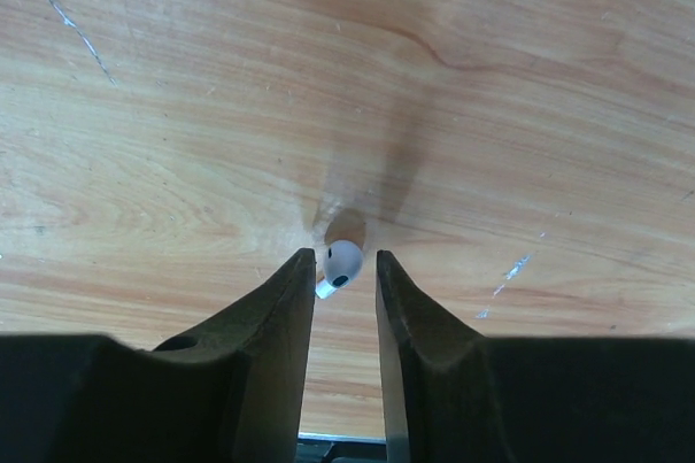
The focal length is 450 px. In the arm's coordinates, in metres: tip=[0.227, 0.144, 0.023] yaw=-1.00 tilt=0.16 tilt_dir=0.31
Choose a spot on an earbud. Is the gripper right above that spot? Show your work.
Earbud: pixel (342, 263)
Where the gripper would land: (344, 262)
Error right in the image ≈ -0.001 m
Error up in the image ≈ 0.001 m
Image right, in the arm's axes = (cos(yaw), sin(yaw)) = (cos(-1.00), sin(-1.00)) = (0.540, -0.841)
Image up, in the arm's axes = (-sin(yaw), cos(yaw)) = (0.841, 0.540)
Move = error right × image right + error up × image up = -0.001 × (0.540, -0.841) + 0.001 × (0.841, 0.540) = (0.000, 0.001) m
Goal = tip + move = (0.227, 0.144) + (0.000, 0.001) = (0.227, 0.145) m
Distance to move = √(0.000² + 0.001²) = 0.001 m
Lined up (within 0.02 m)? 0.001 < 0.02, so yes
